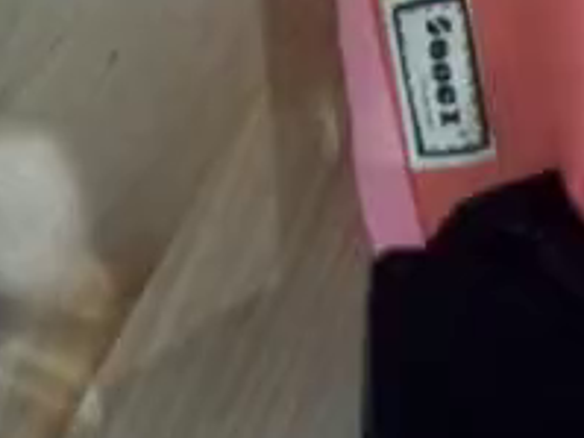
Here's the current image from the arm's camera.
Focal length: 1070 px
**Question:** Tell me the distance between the camera and the surface at 215,430. Report lengths in cm.
**Answer:** 24.9 cm

**Question:** Tell me the distance between the camera and the white label at 438,74. Report lengths in cm.
**Answer:** 21.4 cm

**Question:** Tell me the distance between the camera and the surface at 262,207. Report lengths in cm.
**Answer:** 24.8 cm

**Question:** Tell me the distance between the camera and the surface at 368,180. Report lengths in cm.
**Answer:** 23.8 cm

**Question:** Tell me the distance between the camera and the surface at 283,189. Report lengths in cm.
**Answer:** 24.9 cm

**Question:** Tell me the distance between the camera and the surface at 33,210. Report lengths in cm.
**Answer:** 23.6 cm

